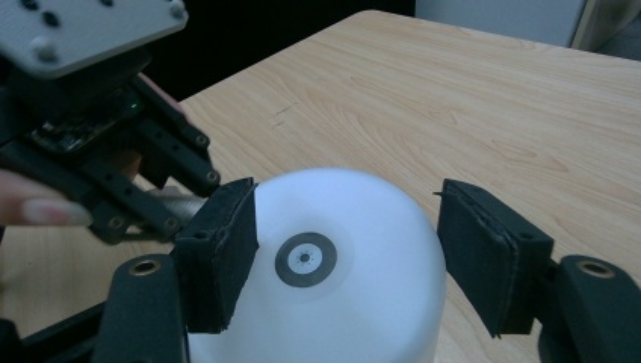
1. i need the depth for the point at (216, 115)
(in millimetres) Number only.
411
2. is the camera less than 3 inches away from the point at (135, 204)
No.
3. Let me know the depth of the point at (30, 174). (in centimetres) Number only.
13.0
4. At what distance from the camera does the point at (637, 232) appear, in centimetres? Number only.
20.7
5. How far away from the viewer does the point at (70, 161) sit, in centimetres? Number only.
13.8
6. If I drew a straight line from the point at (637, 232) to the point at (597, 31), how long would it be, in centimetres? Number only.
146.1
